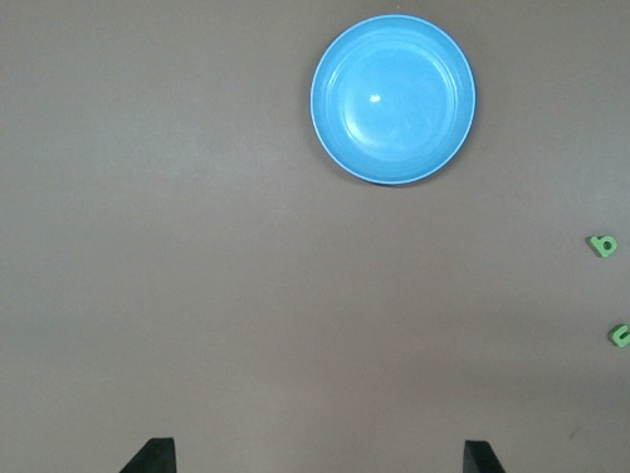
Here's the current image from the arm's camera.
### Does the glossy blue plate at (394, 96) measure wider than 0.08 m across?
Yes.

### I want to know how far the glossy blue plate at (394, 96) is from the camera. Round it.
Approx. 0.61 m.

